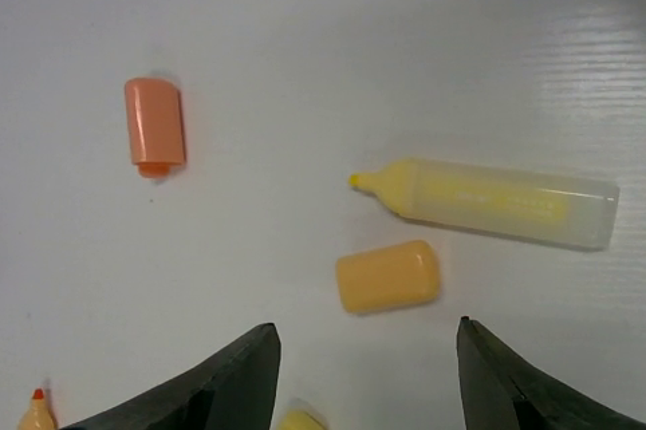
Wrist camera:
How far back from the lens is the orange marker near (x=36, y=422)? The camera is 30.3 centimetres from the orange marker near (x=36, y=422).
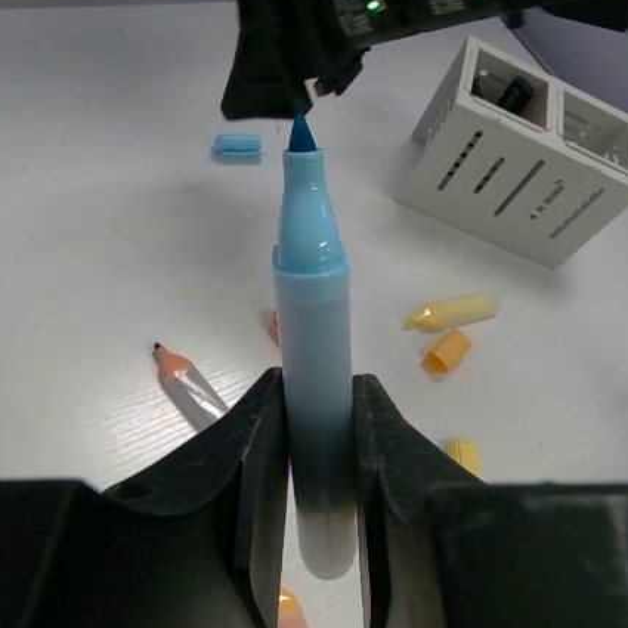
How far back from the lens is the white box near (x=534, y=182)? The camera is 51.7 centimetres from the white box near (x=534, y=182).
